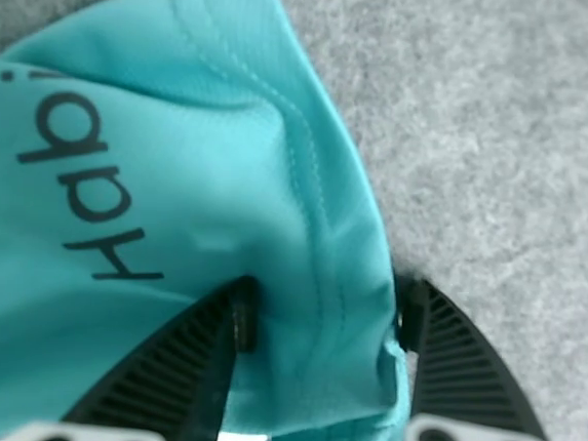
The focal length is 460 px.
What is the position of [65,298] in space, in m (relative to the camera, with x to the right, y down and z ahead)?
(-0.060, 0.020, 0.123)

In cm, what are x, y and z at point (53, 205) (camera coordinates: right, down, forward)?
(-5.8, -0.4, 11.4)

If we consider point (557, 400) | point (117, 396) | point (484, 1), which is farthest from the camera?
point (557, 400)

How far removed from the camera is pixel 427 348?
0.098 metres

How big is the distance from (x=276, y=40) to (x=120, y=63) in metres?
0.035

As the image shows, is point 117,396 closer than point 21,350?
Yes

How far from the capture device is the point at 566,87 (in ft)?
0.360

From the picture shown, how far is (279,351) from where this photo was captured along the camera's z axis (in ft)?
0.415

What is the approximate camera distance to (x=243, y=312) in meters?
0.116

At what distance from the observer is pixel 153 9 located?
10.0 cm

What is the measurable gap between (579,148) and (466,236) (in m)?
0.034

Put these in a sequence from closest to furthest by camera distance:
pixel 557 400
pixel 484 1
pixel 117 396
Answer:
pixel 117 396 → pixel 484 1 → pixel 557 400

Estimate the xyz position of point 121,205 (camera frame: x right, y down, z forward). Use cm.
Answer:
(-4.2, -0.4, 11.3)

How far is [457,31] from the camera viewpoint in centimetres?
10.8

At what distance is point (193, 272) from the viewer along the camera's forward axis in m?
0.122

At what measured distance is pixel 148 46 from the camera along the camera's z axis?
4.01 inches

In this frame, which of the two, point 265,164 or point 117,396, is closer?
point 117,396

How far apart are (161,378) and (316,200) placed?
0.170 feet

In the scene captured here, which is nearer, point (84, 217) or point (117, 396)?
point (117, 396)

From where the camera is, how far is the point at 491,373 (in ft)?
0.293

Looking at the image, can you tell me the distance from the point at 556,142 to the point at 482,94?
2.2 cm

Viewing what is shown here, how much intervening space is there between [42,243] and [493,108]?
11.6 cm

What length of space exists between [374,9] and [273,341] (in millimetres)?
88
